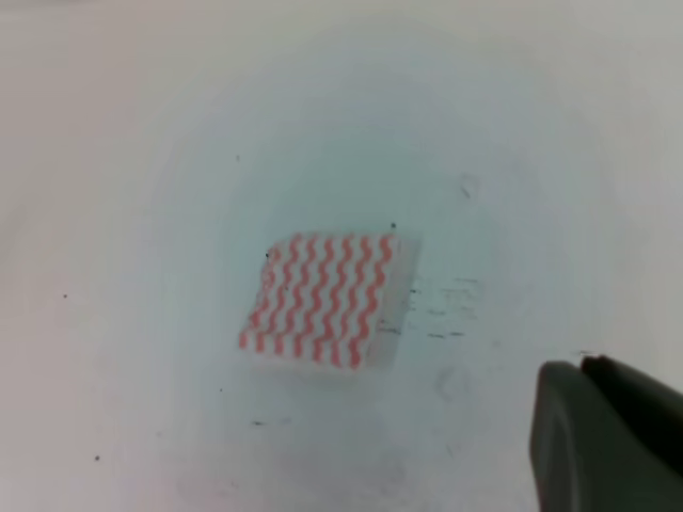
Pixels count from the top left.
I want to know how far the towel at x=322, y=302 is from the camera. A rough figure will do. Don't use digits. forty-six centimetres
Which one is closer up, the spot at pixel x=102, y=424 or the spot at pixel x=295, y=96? the spot at pixel x=102, y=424
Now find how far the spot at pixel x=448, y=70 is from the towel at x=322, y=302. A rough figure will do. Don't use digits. twenty-four centimetres
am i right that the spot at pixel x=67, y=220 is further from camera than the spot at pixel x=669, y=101 yep
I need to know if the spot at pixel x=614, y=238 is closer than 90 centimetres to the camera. yep
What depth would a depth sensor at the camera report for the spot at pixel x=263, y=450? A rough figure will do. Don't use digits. forty-one centimetres
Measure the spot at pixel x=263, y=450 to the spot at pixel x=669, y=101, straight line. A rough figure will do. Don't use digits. thirty-eight centimetres
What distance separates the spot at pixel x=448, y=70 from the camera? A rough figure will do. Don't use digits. fifty-six centimetres
